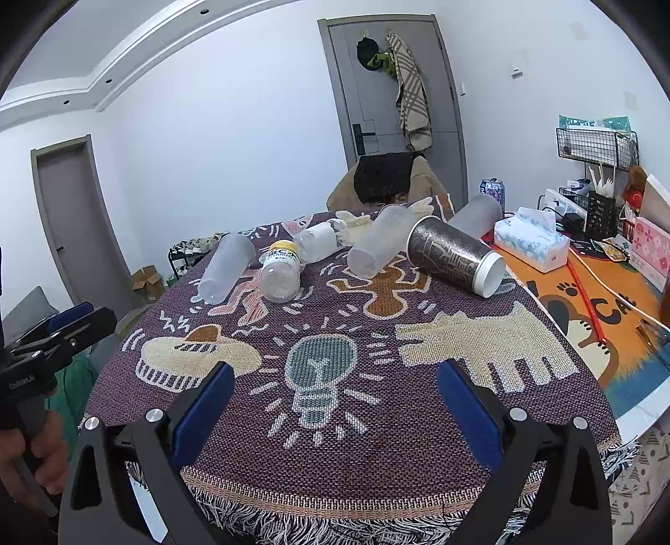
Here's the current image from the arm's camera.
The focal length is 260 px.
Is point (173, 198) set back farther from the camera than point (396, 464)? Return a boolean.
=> True
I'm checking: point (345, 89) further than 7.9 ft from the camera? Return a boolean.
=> False
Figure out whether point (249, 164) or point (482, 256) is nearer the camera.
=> Point (482, 256)
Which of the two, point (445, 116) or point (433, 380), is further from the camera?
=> Point (445, 116)
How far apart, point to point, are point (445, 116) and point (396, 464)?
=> Approximately 6.7 ft
